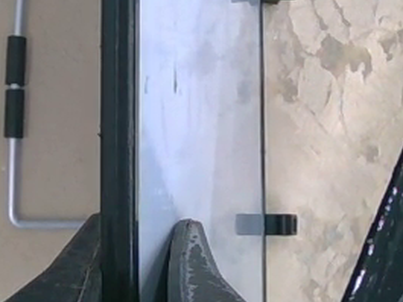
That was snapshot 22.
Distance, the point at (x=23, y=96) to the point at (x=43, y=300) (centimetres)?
27.3 cm
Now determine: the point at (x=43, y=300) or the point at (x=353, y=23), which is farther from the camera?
The point at (x=353, y=23)
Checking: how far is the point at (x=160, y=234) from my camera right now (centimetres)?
12.3 cm
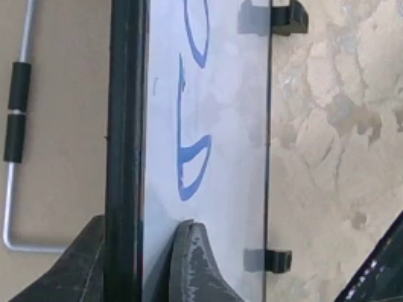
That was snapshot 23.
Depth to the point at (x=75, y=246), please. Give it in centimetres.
11.9 cm
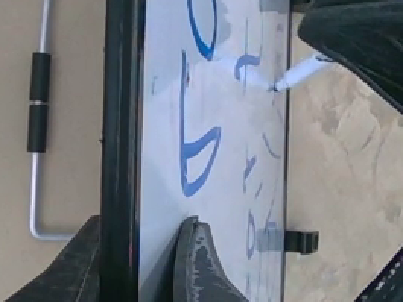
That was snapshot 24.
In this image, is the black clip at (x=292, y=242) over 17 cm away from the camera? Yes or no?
Yes
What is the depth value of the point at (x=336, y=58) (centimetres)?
26.8 cm
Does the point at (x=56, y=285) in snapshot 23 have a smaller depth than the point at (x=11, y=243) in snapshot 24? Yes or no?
Yes
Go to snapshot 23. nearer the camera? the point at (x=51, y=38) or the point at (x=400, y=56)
The point at (x=51, y=38)
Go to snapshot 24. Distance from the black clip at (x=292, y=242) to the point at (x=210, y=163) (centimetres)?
24.6 cm
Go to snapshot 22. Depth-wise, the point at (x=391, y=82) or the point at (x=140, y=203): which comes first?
The point at (x=140, y=203)
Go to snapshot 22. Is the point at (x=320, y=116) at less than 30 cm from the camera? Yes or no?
No
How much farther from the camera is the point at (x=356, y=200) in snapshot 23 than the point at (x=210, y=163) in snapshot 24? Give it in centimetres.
28.4 cm
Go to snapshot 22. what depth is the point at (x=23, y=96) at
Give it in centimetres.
35.2 cm
